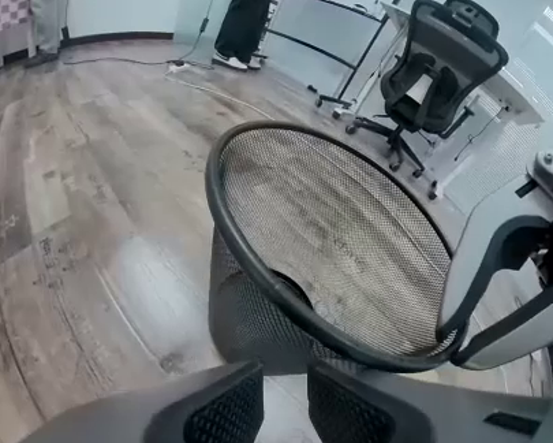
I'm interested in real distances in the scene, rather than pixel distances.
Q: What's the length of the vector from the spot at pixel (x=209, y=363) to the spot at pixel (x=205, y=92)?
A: 1.145 m
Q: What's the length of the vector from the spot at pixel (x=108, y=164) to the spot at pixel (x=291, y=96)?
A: 1.395 m
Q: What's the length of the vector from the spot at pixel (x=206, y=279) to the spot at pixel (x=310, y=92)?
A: 2.087 m
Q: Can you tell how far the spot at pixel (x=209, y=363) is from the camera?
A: 0.249 m
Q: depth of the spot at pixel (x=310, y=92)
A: 1.871 m
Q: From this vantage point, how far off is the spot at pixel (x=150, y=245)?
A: 0.345 m
